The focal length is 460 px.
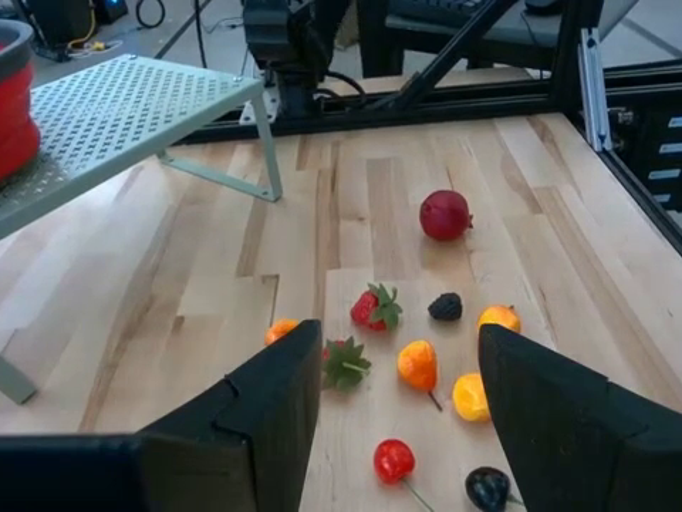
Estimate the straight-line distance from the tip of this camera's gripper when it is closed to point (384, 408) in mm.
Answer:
225

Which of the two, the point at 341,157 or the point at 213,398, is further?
the point at 341,157

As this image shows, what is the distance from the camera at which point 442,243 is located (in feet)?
1.446

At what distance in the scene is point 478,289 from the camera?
0.392m

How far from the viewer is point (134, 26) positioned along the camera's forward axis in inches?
156.97

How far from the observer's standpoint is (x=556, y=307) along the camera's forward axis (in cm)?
36.7

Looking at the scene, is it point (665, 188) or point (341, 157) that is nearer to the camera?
point (341, 157)

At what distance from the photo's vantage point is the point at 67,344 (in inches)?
15.57

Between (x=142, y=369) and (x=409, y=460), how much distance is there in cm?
22.2

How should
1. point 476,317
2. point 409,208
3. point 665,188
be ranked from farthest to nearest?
point 665,188 > point 409,208 > point 476,317

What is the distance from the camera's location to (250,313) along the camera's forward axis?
39.9 centimetres

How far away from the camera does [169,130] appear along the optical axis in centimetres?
37.6

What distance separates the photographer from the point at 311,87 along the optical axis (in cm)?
62.1

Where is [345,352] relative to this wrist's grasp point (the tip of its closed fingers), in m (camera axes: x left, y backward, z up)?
(0.011, -0.212, -0.047)

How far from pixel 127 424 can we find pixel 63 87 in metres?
0.344

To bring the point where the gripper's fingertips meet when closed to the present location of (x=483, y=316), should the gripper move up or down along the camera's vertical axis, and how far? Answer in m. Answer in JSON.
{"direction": "down", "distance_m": 0.025}

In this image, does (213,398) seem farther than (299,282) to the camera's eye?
No

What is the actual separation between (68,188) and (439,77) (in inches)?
18.02

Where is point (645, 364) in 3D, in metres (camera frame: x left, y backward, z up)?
(-0.219, -0.318, -0.078)

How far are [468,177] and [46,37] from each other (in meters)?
4.373

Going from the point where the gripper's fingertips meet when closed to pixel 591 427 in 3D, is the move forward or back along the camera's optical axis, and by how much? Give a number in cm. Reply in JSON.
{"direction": "back", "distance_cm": 4.7}

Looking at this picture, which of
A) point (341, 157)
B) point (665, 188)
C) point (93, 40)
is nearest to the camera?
point (341, 157)

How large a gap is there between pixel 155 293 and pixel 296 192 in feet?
0.628

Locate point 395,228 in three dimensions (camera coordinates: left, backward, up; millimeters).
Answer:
(-56, -468, 28)

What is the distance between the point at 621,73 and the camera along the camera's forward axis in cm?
65.4

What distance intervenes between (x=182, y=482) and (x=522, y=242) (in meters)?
0.433

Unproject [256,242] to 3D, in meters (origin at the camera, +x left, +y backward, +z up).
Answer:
(0.085, -0.473, 0.014)
